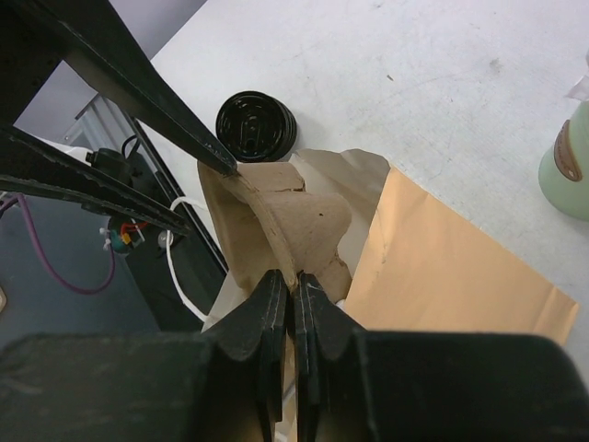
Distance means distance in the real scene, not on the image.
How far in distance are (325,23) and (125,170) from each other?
0.379 meters

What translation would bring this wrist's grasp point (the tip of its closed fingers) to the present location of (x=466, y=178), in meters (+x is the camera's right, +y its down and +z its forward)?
(0.212, -0.069, 0.285)

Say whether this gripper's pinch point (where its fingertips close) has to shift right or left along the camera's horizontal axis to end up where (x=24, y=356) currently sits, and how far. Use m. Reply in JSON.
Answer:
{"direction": "left", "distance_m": 0.021}

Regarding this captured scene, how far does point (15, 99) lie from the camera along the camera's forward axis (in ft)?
0.429

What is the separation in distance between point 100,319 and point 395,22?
0.654 metres

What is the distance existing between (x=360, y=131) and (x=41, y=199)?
2.145 ft

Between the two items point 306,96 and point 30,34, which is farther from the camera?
point 306,96

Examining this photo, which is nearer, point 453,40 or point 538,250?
point 538,250

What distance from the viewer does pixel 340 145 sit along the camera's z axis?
505mm

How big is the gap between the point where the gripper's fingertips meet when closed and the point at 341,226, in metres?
0.029

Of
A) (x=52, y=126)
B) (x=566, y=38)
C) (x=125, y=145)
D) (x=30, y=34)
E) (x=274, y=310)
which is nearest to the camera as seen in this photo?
(x=274, y=310)

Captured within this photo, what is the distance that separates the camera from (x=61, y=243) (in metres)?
0.679

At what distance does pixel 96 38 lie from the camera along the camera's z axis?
94 mm

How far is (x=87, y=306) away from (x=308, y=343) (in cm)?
65.5

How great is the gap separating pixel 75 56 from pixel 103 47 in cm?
1.2

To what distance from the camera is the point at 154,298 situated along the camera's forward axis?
0.566 meters

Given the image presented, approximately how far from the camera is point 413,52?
496mm

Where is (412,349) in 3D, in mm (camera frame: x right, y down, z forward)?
(11, 11, 32)

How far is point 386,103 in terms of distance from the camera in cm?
49.5

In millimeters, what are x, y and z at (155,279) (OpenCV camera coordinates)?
(-217, 95, 573)

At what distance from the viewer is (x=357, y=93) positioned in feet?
1.689

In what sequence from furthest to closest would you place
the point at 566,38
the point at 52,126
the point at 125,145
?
the point at 52,126 > the point at 125,145 > the point at 566,38

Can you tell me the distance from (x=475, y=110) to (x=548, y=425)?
0.493 m

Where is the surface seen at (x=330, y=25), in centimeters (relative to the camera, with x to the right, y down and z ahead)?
(5.9, -30.2, 55.9)

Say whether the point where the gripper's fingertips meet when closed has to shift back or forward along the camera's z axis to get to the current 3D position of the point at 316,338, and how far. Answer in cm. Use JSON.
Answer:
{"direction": "back", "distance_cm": 7.0}

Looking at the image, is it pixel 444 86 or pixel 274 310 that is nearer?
pixel 274 310

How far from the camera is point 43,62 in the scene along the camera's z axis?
0.433ft
